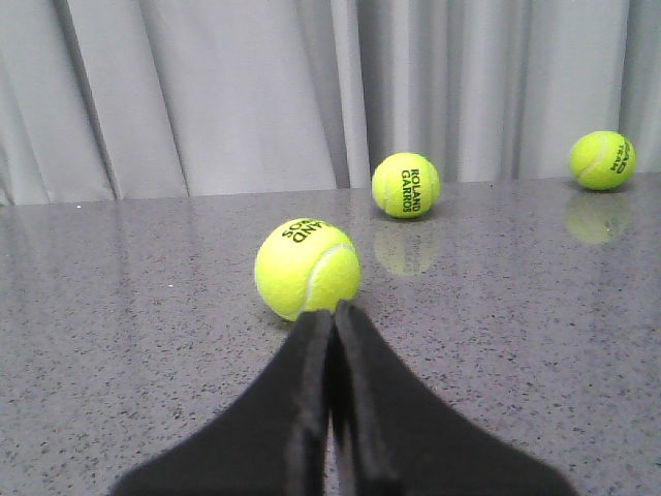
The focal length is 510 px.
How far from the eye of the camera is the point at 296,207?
59.5cm

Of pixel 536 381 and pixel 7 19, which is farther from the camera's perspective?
pixel 7 19

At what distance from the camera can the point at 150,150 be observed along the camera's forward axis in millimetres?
646

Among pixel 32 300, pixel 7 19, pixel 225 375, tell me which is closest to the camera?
pixel 225 375

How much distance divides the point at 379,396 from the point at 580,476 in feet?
0.564

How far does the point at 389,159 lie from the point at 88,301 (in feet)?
0.988

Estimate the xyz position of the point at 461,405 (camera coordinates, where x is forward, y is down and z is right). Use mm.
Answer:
(248, 88, 63)

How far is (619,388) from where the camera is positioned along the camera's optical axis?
9.95 inches

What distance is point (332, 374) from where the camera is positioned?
0.344ft

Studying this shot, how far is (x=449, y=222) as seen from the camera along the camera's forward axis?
1.664ft

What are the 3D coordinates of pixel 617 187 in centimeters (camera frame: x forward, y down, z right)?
(57.9, -4.2, 32.4)

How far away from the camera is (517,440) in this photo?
0.224 m

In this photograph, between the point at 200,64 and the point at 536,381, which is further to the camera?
the point at 200,64

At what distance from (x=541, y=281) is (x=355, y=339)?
30.8 cm

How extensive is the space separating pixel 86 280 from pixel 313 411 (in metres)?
0.409

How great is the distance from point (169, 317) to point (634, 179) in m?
0.549

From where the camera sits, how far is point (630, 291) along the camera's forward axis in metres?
0.345

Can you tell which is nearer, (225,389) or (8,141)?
(225,389)

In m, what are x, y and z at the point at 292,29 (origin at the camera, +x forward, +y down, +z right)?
(0.592, -0.228, -0.045)

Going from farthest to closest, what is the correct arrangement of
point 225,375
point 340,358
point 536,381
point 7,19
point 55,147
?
point 55,147 > point 7,19 > point 225,375 > point 536,381 > point 340,358

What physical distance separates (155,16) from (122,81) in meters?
0.086

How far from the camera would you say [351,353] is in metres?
0.095

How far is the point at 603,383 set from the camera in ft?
0.840
